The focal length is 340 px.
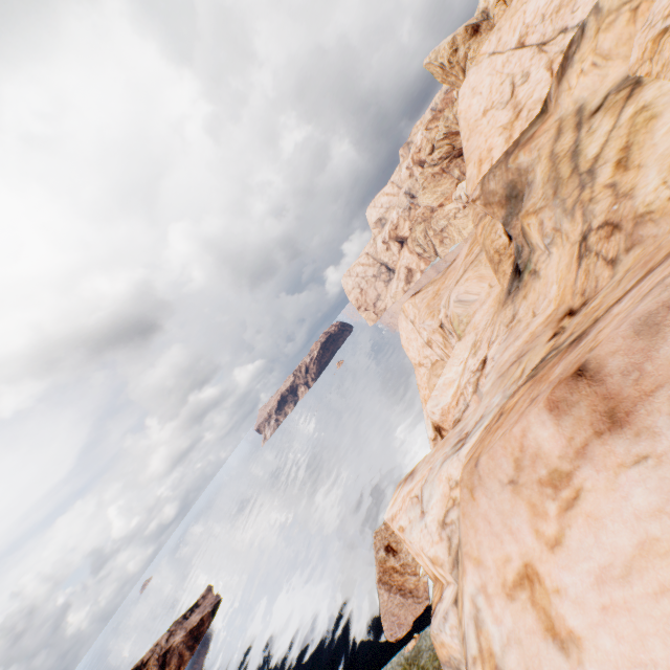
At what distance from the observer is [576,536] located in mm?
2918

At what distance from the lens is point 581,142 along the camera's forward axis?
1002cm

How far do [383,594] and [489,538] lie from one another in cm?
4184

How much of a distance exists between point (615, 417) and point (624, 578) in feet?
4.00

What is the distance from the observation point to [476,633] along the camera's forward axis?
3670mm

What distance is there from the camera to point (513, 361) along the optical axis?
9.85 m

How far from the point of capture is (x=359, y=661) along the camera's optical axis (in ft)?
117

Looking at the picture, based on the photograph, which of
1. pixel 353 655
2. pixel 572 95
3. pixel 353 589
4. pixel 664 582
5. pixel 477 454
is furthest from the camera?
pixel 353 589

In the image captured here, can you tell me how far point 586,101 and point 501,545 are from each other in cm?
1376

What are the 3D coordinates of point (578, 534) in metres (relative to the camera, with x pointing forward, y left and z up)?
(2.91, -2.11, -1.73)

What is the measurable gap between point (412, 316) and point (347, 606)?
3846 centimetres

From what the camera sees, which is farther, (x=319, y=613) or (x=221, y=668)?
(x=221, y=668)

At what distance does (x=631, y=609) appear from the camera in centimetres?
230

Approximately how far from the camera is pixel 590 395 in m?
3.27

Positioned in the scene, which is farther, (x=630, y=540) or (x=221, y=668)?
(x=221, y=668)

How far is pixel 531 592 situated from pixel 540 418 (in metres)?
1.67

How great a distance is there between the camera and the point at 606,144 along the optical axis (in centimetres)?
902

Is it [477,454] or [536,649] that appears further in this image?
[477,454]

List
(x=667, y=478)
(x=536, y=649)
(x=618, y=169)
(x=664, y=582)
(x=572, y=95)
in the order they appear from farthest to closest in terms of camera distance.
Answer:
(x=572, y=95), (x=618, y=169), (x=536, y=649), (x=667, y=478), (x=664, y=582)

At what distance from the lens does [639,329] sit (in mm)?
3008

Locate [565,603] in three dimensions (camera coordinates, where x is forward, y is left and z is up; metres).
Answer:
(2.80, -1.93, -2.25)

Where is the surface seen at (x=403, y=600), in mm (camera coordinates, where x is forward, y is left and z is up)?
(34812, -7126, -27578)

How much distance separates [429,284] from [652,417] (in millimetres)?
30771
